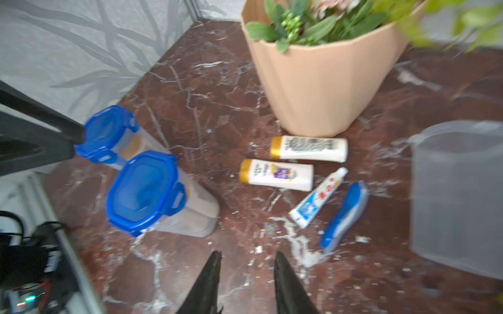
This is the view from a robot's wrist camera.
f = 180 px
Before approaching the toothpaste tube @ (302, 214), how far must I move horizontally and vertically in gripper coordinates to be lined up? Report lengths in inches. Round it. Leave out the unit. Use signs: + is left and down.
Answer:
(-3, 4)
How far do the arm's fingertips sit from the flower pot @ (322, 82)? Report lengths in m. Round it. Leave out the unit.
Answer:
0.18
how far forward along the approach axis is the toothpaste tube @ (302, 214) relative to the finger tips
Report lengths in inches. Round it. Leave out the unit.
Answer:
6
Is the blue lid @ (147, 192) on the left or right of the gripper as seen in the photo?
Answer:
left
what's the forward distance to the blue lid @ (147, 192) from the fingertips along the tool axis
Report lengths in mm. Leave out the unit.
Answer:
90
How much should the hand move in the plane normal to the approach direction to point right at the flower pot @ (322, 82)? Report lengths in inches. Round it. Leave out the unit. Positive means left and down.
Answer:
(-3, -3)
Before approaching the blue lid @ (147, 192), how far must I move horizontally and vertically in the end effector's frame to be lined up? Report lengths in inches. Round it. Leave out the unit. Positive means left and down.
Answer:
(4, 1)
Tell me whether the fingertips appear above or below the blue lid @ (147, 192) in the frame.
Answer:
below
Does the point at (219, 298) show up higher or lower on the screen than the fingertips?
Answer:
lower
